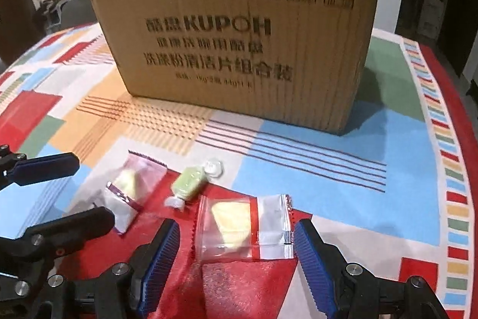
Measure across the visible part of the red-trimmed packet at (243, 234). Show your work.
Real span ≈ 4.0 cm
Endpoints: (243, 197), (244, 260)
Span in the image = √((244 − 243)² + (260 − 197)²) = 63 px
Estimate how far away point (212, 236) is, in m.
0.14
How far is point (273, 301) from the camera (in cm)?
11.7
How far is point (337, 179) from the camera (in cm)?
16.3
